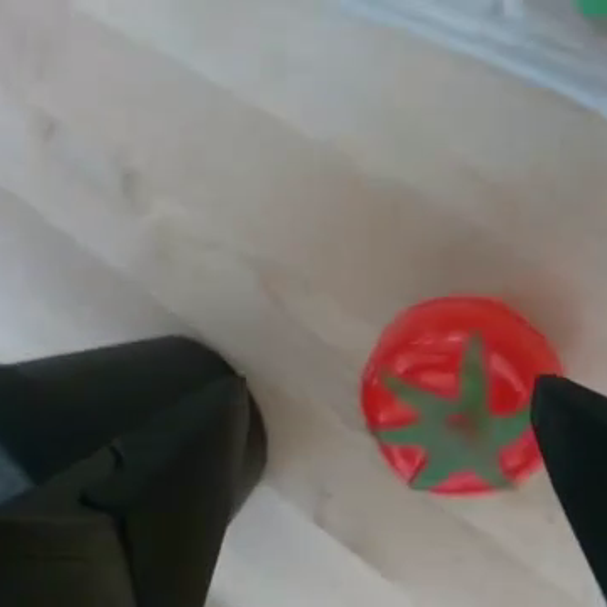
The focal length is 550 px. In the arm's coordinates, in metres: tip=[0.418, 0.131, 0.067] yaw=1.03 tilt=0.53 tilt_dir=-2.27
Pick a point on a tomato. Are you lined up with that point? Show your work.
Tomato: at (459, 397)
Going straight down, the gripper lands at: (447, 358)
Error right in the picture: about 0.004 m
Error up in the picture: about -0.009 m
Picture right, in the arm's axes = (cos(yaw), sin(yaw)) = (cos(1.03), sin(1.03)) = (0.515, 0.857)
Picture up, in the arm's axes = (-sin(yaw), cos(yaw)) = (-0.857, 0.515)
Move = error right * picture right + error up * picture up = 0.004 * (0.515, 0.857) + (-0.009) * (-0.857, 0.515) = (0.010, -0.001) m
New position = tip + move = (0.418, 0.131) + (0.010, -0.001) = (0.428, 0.130) m
Length of the move = sqrt(0.010^2 + (-0.001)^2) = 0.010 m
Lined up (within 0.02 m)? 0.010 < 0.02, so yes
